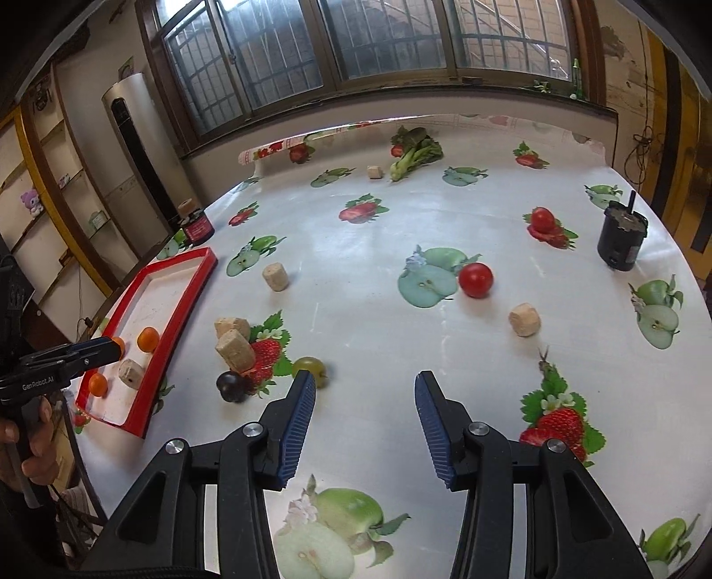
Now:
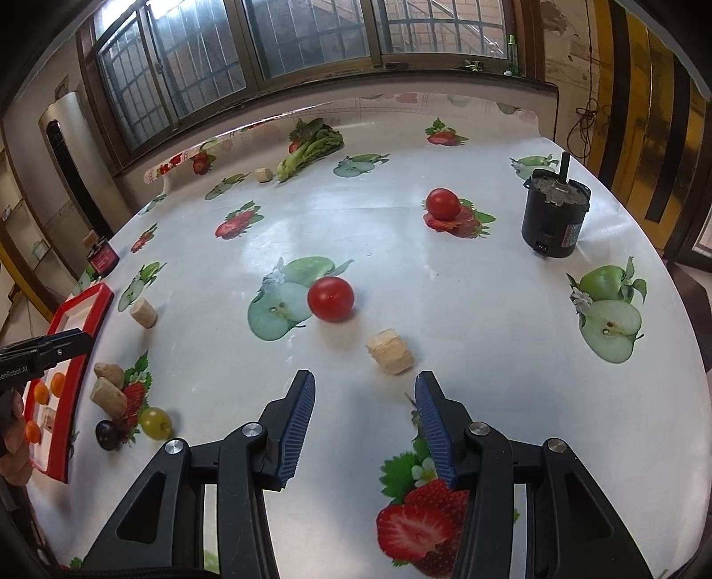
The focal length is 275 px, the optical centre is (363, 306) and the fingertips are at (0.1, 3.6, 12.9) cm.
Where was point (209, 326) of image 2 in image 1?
[357, 293]
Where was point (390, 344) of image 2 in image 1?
[529, 312]
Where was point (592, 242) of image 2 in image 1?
[646, 261]
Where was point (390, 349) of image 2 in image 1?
[529, 315]
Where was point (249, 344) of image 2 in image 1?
[404, 309]
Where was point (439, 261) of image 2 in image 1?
[544, 263]
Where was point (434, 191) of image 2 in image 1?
[536, 209]
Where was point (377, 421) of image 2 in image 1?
[516, 367]
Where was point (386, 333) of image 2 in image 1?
[525, 305]
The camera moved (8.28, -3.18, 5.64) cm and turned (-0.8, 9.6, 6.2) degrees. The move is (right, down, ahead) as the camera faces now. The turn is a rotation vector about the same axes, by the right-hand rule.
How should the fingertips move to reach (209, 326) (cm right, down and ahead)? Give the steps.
Same point in image 1: (357, 293)
Lens distortion: too large to triangulate
Depth by eye ≈ 21.5 cm
Right of the camera ≈ -13.5 cm
Down from the camera ≈ 1.7 cm
Offset = (right, down, depth) - fingertips = (-13.5, 1.7, 21.5) - (0.1, 3.6, 12.9) = (-13.6, -1.9, 8.6) cm
Would the fingertips close on that exact spot? no
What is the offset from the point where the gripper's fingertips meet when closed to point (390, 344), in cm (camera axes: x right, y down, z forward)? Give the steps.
Same point in image 1: (529, 312)
Lens distortion: too large to triangulate
Depth by eye ≈ 15.0 cm
Right of the camera = (x - centre x) * depth / focal length = (390 - 363) * 15.0 / 275 = 1.5 cm
Down from the camera = (y - centre y) * depth / focal length = (344 - 306) * 15.0 / 275 = 2.1 cm
Offset = (right, down, depth) - fingertips = (1.5, 2.1, 15.0) - (0.1, 3.6, 12.9) = (1.4, -1.5, 2.1) cm
Would the fingertips close on that exact spot? no
